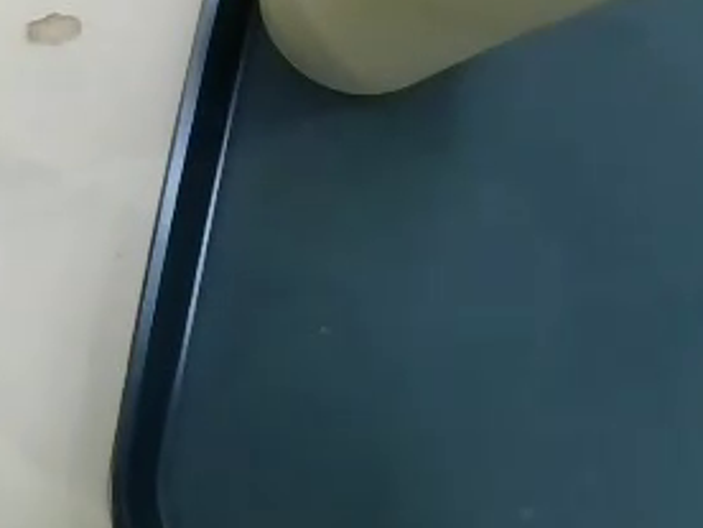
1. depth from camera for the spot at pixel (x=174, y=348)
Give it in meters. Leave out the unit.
0.267
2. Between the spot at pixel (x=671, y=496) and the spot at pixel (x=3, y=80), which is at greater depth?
spot at pixel (x=671, y=496)
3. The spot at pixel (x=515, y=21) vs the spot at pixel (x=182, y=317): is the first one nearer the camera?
Yep
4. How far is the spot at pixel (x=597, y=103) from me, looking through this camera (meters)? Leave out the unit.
0.297
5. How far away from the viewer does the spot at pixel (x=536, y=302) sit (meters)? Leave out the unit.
0.292
